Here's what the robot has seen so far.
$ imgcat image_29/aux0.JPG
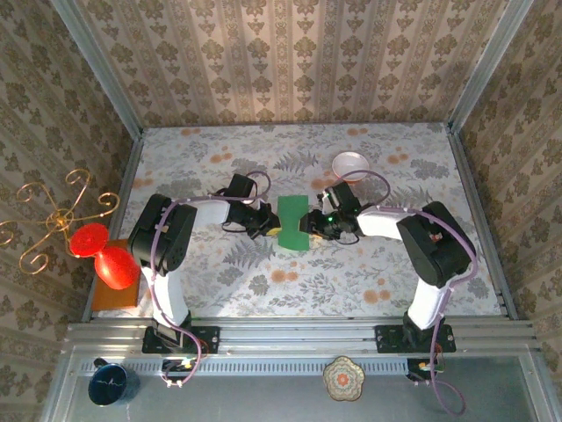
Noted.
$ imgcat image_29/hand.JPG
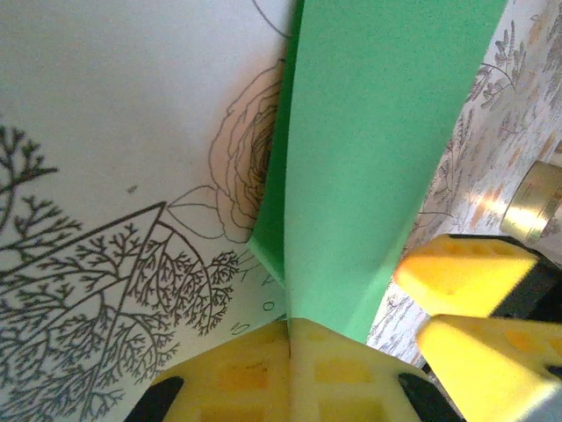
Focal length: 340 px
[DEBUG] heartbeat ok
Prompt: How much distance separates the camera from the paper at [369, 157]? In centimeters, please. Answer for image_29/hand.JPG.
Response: The camera is 10.0 cm from the paper at [369, 157].

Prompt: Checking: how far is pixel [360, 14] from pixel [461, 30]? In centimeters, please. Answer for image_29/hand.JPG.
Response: Approximately 5.9 cm.

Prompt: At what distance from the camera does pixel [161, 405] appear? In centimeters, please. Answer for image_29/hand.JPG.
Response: Pixel [161, 405] sits about 5.5 cm away.

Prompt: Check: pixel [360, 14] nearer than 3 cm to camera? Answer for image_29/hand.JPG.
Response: no

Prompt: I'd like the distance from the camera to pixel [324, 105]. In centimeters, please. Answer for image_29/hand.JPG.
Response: Depth: 7.6 cm.

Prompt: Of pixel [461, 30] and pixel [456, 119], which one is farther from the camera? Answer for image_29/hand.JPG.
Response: Pixel [456, 119] lies farther out.

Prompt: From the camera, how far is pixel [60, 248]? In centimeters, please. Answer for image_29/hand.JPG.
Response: Close to 5.0 cm.

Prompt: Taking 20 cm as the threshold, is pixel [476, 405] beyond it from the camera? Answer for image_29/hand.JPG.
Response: no

